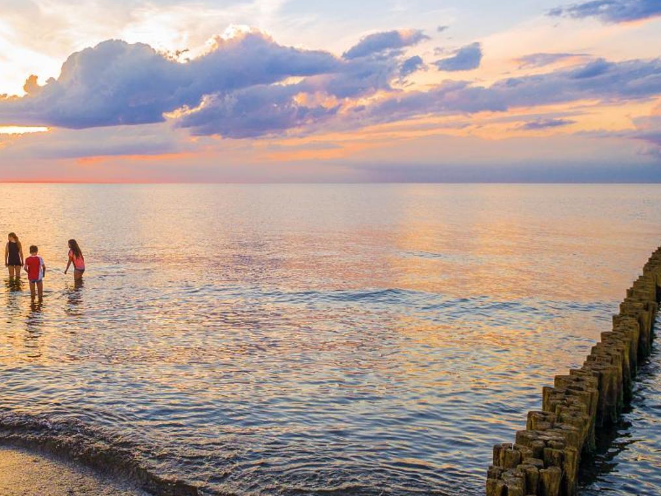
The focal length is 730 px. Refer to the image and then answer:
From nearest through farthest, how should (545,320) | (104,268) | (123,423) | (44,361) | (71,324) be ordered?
(123,423) → (44,361) → (71,324) → (545,320) → (104,268)

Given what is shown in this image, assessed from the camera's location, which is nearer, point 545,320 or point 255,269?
point 545,320

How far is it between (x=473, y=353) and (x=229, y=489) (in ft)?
41.9

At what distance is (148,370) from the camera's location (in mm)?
17876

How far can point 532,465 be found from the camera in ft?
30.5

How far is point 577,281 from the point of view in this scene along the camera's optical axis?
40.8m

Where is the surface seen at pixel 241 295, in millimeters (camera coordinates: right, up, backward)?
(-4013, -2152, -32259)

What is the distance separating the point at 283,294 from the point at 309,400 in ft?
55.9

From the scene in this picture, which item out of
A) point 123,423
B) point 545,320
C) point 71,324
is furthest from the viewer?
point 545,320

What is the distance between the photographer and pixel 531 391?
18.3 m

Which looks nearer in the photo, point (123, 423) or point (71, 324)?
point (123, 423)

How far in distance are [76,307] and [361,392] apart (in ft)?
46.0

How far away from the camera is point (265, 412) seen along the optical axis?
15.0 m

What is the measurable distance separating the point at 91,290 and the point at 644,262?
37457 millimetres

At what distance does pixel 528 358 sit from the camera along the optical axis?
72.5 feet

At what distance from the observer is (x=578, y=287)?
38.5 meters

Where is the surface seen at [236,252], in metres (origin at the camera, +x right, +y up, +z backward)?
(-7.21, -0.38, -54.37)

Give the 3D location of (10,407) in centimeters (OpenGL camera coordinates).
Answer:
(-647, -326, -1389)

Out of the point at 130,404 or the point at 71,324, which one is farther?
the point at 71,324

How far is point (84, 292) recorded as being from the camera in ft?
100

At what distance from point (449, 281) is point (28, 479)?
3082 cm

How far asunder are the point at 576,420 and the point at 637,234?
242ft

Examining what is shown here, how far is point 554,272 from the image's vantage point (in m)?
44.4
